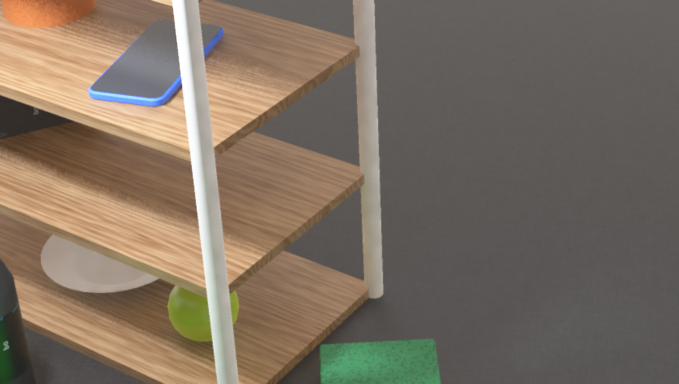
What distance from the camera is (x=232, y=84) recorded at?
126.9 centimetres

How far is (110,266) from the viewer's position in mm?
1529

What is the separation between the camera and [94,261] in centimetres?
153.9

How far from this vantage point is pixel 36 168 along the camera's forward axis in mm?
1439

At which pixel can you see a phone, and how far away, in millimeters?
(149, 66), 1287 millimeters

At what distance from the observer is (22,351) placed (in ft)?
4.372

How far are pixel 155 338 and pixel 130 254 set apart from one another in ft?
0.510

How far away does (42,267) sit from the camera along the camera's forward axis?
1505mm

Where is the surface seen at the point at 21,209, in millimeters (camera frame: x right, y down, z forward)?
(-316, 17, 1374)

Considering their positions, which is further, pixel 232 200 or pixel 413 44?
pixel 413 44

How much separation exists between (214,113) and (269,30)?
0.167m

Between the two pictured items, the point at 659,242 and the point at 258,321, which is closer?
the point at 258,321

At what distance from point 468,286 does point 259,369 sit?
26.2 cm

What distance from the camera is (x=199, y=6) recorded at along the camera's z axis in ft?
4.641

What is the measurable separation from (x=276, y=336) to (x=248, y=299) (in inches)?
2.83

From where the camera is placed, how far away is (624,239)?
1.557m

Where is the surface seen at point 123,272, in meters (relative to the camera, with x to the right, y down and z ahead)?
(-0.237, 0.088, 1.519)

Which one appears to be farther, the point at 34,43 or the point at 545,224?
the point at 545,224
